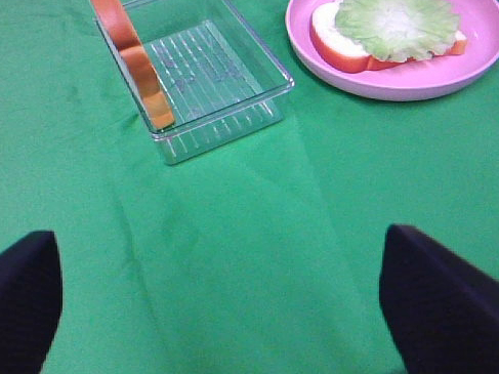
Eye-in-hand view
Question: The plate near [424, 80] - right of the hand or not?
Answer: Yep.

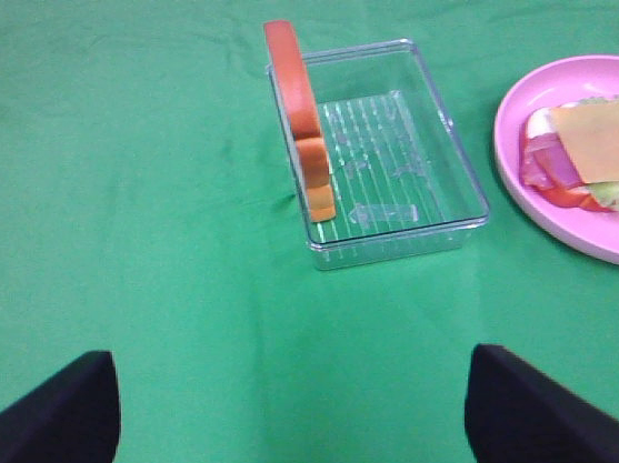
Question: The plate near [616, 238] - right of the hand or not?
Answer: Yep.

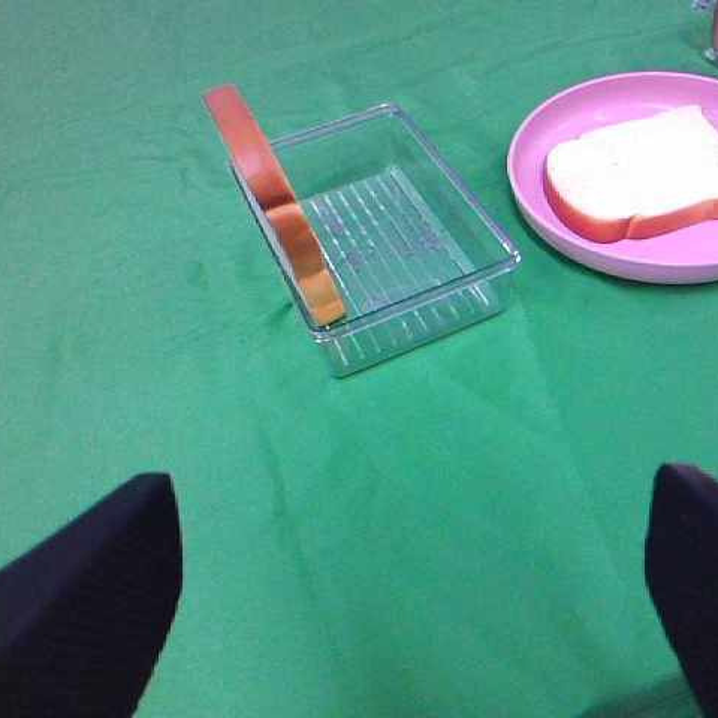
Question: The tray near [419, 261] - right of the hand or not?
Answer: Yep.

